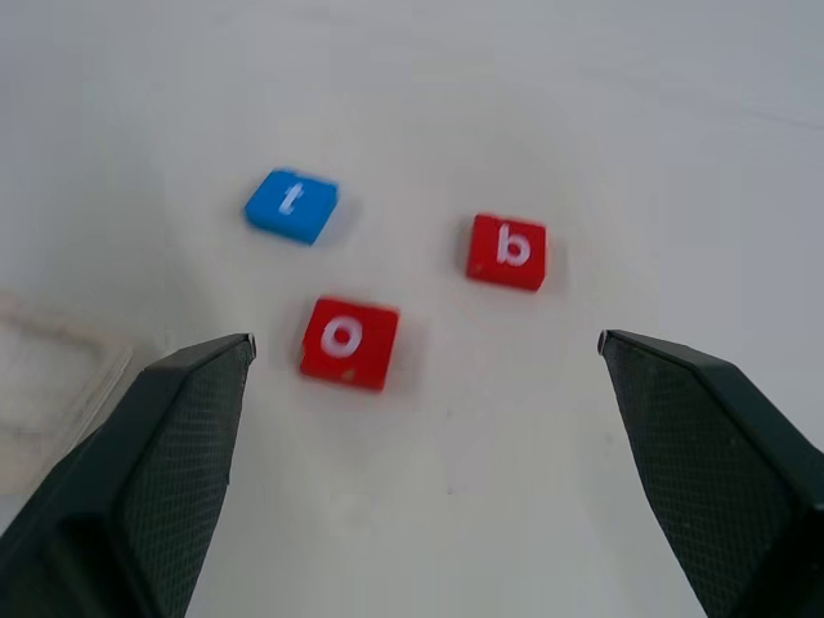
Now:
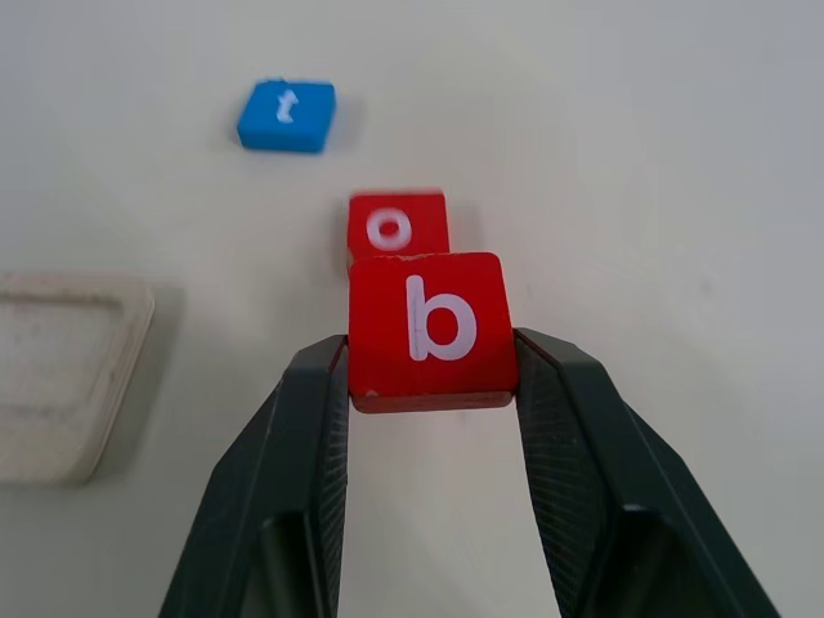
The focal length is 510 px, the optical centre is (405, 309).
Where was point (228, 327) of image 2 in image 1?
hidden
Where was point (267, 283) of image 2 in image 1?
hidden
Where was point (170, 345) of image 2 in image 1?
hidden
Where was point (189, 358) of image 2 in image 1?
hidden
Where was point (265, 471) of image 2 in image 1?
on the gripper
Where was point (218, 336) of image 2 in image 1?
hidden
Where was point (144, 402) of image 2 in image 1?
hidden
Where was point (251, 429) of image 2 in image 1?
on the gripper
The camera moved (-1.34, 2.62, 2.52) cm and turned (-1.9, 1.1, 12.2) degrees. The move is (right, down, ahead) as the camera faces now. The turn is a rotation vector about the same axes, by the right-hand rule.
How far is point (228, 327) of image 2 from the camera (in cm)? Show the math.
Match in image 1: hidden, so can't triangulate
Depth by eye ~ 15.3 cm
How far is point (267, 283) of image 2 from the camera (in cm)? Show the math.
Match in image 1: hidden, so can't triangulate
Depth by eye ~ 16.2 cm
